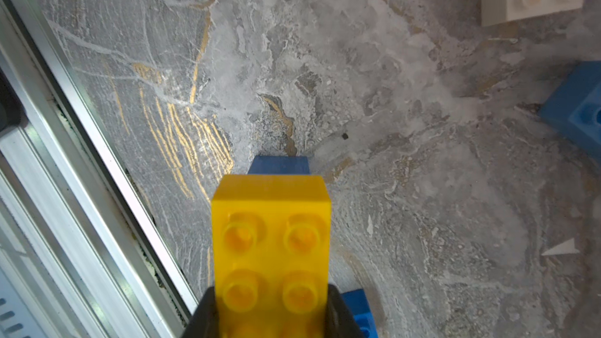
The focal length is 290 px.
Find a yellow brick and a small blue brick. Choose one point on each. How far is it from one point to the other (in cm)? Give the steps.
Yellow brick: pixel (270, 212), depth ≈ 7.4 cm
Small blue brick: pixel (354, 297), depth ≈ 18.4 cm
Gap across the image ≈ 9.3 cm
Depth gap = 18.4 − 7.4 = 11.0 cm
Total distance = √(gap across the image² + depth gap²) = √(9.3² + 11.0²) = 14.4 cm
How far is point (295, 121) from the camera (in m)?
0.169
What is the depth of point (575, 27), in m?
0.152
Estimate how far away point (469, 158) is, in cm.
16.7
